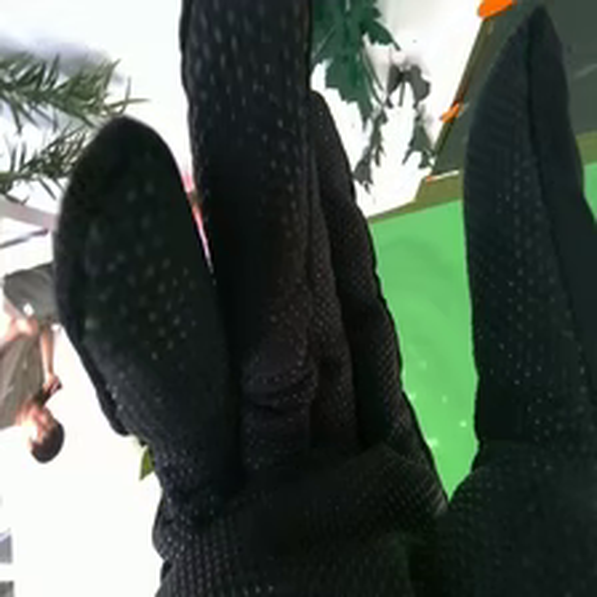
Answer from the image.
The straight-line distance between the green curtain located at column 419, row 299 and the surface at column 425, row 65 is 1.2m.
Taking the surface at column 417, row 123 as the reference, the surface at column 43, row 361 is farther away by 1.7m.
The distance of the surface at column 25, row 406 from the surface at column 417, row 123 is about 2.5m.
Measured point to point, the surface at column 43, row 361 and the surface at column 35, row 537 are 1.3m apart.
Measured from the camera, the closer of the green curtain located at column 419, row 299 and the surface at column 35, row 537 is the green curtain located at column 419, row 299.
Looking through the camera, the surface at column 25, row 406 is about 1.9m away.
